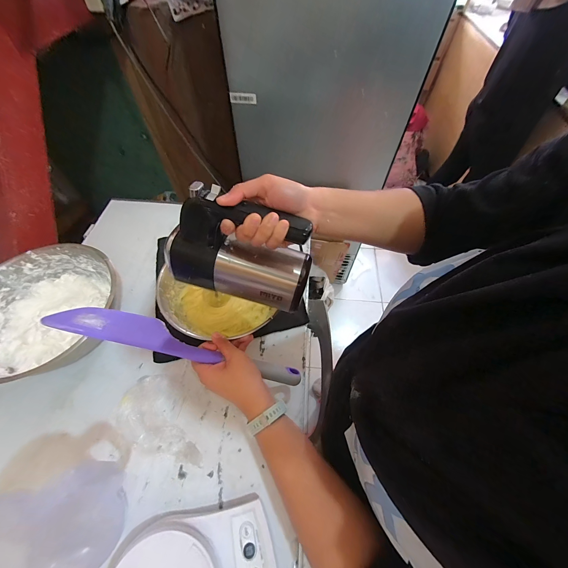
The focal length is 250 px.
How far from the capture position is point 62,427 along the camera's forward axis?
1.277 ft

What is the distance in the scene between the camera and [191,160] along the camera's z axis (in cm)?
124.2

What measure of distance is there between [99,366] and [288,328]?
0.346 meters

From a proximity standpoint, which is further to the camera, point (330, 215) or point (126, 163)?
point (126, 163)

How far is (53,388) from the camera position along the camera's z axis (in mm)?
428

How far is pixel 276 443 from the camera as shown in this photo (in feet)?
0.973

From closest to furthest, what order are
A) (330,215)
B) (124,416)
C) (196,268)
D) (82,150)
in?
(330,215) < (196,268) < (124,416) < (82,150)

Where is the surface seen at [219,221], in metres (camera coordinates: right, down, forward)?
(-0.076, -0.073, 0.299)

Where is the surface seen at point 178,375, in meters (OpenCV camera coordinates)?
(-0.181, 0.158, 0.437)

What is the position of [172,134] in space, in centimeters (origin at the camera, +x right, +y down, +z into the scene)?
(-49.8, -66.8, 113.5)

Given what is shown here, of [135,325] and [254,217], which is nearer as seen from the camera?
[254,217]

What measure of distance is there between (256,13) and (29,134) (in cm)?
56.1

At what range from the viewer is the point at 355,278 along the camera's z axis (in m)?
1.432

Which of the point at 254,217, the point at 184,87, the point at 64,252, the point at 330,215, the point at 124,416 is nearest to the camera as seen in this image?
the point at 254,217

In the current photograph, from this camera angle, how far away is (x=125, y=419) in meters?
0.393

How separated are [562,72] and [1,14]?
1586 mm

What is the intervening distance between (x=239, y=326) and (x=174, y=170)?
3.760ft

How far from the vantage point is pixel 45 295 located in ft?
1.522

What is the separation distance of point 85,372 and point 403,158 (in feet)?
6.327

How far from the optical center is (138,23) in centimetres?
87.1

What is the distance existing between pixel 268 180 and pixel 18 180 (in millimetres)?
615

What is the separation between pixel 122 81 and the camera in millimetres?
947

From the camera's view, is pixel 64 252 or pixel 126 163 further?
pixel 126 163
